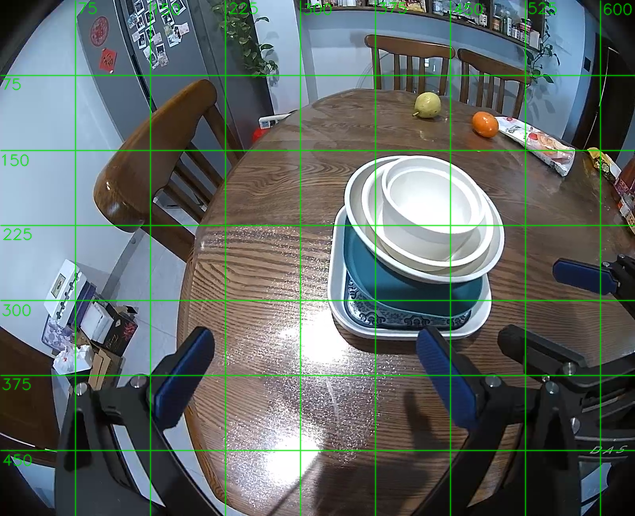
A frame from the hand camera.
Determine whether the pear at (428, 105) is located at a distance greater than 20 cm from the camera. Yes
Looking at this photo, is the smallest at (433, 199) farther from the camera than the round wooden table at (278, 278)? No
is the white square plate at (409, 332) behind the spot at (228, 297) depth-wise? No
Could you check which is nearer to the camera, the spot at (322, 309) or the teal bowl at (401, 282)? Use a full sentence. Looking at the spot at (322, 309) and the teal bowl at (401, 282), what sits nearer the lens is the teal bowl at (401, 282).
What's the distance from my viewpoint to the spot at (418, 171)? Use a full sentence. By my estimate, the spot at (418, 171) is 18.4 cm from the camera.
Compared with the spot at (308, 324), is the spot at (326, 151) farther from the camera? Yes
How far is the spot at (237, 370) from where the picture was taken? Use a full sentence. Measured from the camera, the spot at (237, 370) is 18.6 cm away.
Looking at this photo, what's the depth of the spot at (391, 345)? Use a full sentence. The depth at the spot at (391, 345) is 18.6 cm.
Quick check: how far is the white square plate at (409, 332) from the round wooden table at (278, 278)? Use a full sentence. The round wooden table at (278, 278) lies at a distance from the white square plate at (409, 332) of about 13.1 cm.
